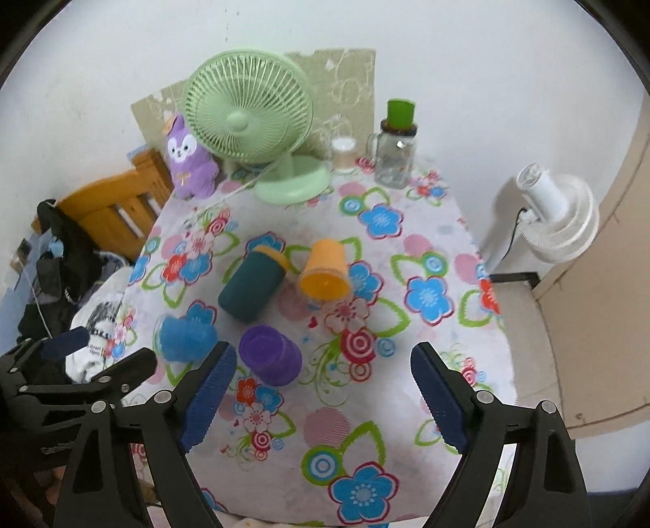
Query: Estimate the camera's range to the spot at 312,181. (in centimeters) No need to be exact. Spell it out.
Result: Fifty-one centimetres.
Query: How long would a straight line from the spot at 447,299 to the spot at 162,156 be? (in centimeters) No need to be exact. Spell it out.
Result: Seventy-six centimetres.
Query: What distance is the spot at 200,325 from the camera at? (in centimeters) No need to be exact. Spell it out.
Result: Thirty-one centimetres.
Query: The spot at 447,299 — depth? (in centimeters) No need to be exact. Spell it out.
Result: Thirty-five centimetres.
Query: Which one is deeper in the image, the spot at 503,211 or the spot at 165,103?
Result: The spot at 503,211.
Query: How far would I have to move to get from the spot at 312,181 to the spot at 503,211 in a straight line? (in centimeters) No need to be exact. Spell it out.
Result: Seventy centimetres.
